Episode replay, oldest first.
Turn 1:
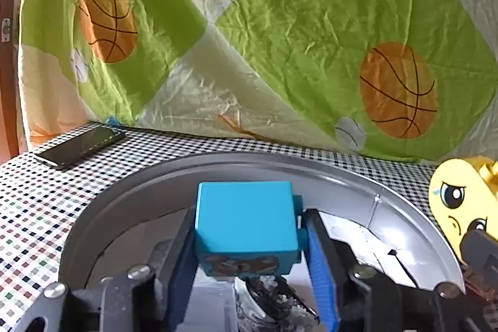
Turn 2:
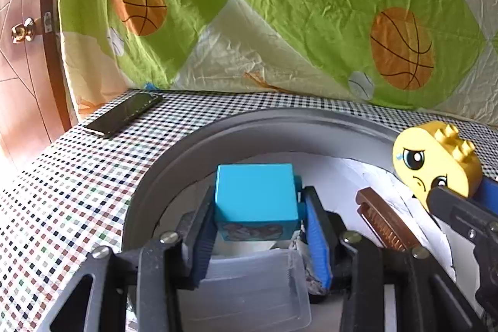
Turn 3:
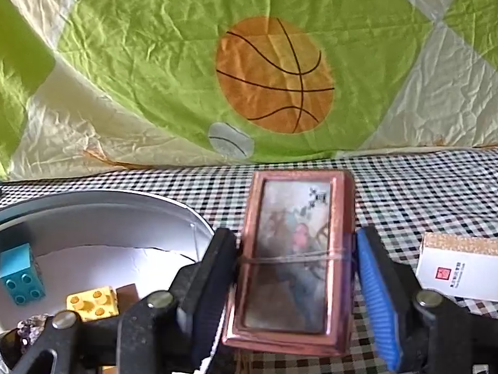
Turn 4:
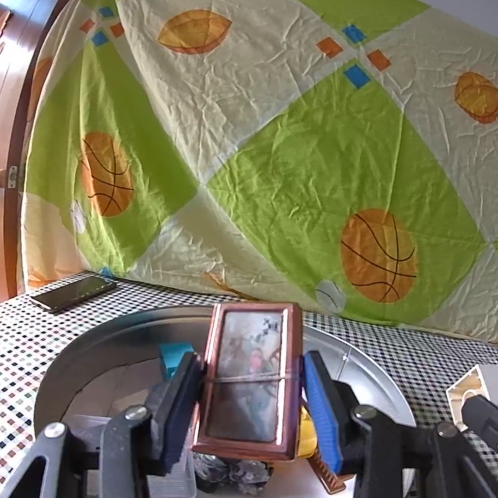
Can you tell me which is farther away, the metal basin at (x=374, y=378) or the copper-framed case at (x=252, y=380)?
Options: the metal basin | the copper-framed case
the metal basin
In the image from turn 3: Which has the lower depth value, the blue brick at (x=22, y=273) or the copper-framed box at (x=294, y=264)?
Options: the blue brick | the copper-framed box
the copper-framed box
